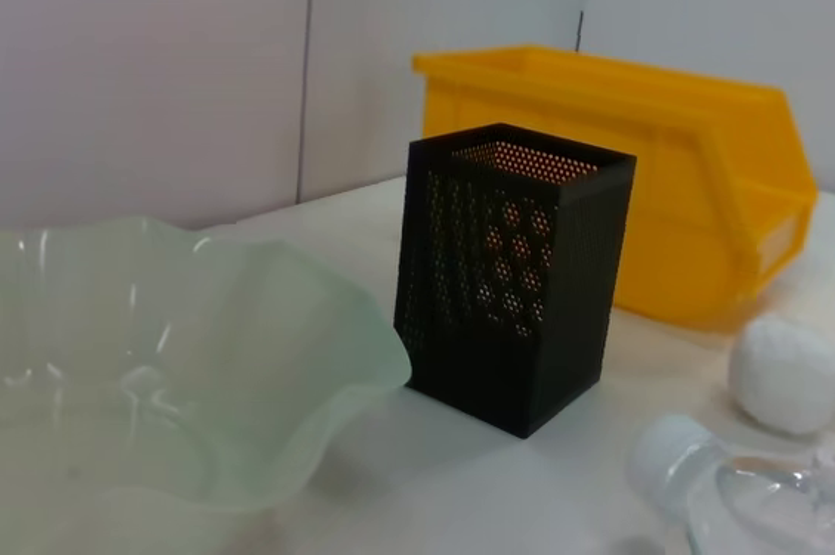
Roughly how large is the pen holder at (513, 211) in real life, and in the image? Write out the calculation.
Physical size ~ 13.2 cm
Edge pixels: (480, 418), (527, 130)
Size in pixels = sqrt((527 - 480)**2 + (418 - 130)**2) = 292 px
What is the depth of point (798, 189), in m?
0.555
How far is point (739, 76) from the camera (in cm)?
86.9
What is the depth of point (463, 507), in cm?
31.9
